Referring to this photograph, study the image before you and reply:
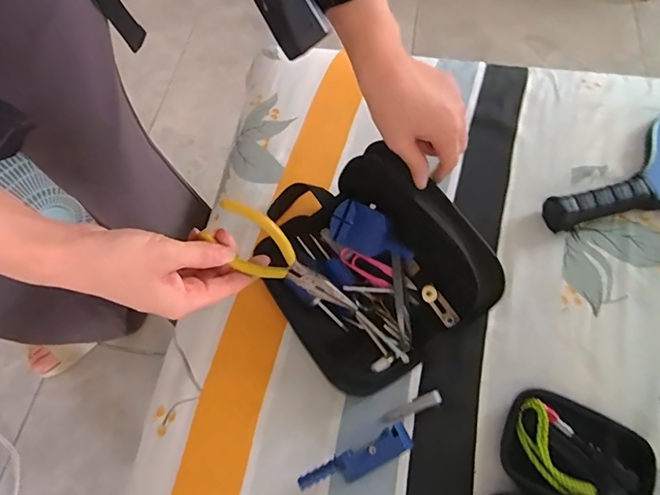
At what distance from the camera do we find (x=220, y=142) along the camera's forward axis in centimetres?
108.0

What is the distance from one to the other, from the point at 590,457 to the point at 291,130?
1.545 feet

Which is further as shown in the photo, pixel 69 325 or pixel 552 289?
pixel 69 325

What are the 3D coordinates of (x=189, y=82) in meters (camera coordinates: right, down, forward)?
(-0.351, -0.413, 1.130)

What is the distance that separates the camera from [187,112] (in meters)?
1.09

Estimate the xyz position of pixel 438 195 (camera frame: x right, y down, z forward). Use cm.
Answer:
(10.0, -4.8, 41.5)

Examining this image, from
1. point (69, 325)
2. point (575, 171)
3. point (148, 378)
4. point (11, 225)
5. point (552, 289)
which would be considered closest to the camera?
point (11, 225)

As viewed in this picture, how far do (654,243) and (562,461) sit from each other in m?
0.27

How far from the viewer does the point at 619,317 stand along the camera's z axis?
467 millimetres

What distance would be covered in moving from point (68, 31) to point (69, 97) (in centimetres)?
5.3

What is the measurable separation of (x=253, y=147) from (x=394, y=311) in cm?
27.4

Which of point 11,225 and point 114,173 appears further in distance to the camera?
point 114,173

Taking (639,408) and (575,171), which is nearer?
(639,408)

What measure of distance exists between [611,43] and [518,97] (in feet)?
3.04

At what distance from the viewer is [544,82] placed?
60.3 centimetres

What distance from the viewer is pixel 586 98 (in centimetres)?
59.4

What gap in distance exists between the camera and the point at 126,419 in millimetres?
773

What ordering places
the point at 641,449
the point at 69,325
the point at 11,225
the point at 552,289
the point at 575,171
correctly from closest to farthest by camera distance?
the point at 11,225 → the point at 641,449 → the point at 552,289 → the point at 575,171 → the point at 69,325

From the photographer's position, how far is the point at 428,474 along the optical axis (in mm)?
406

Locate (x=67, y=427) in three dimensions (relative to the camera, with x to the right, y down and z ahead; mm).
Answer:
(-457, 314, 788)

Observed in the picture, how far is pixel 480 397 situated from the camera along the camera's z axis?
428 mm

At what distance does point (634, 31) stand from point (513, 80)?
95.6 centimetres

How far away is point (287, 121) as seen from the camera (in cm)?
58.5
